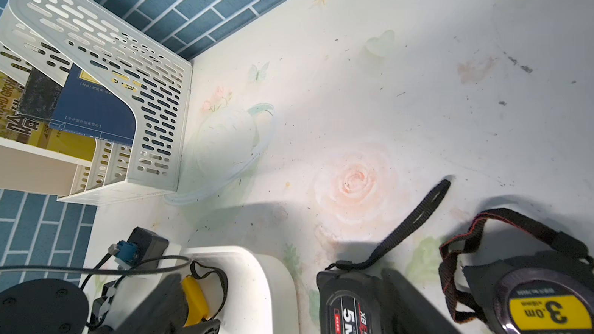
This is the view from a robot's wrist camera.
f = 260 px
Q: Should the arm shift up or down, in the image from its camera, to be aimed at the black tape measure at [537, 297]? Answer in a sentence.
A: Aiming the end effector at the black tape measure at [537, 297] requires, in the camera image, a move down.
Q: If we only count the gripper's forward direction, how far is the black tape measure at [537, 297] from the fingertips? Answer in a sentence.
A: Only counting the approach direction, the black tape measure at [537, 297] is forward of the fingertip plane by 3.7 cm.
Q: How far does the black tape measure at [537, 297] sit to either side of the jaws? Answer in a sentence.
A: Relative to the jaws, the side-to-side position of the black tape measure at [537, 297] is 15.9 cm to the right.
